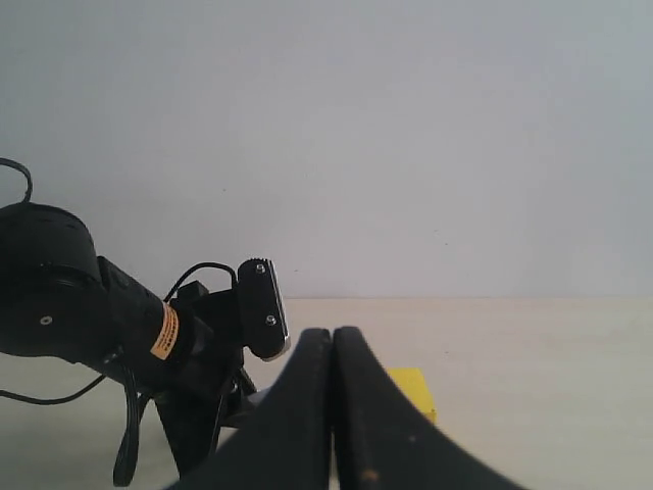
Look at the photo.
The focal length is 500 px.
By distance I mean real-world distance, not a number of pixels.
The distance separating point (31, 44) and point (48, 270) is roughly 483mm.
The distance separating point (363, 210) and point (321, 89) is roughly 168mm.
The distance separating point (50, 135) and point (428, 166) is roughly 487mm.
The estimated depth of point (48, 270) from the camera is 264mm.
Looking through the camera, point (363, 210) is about 679mm away.
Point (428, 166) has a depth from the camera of 662mm.
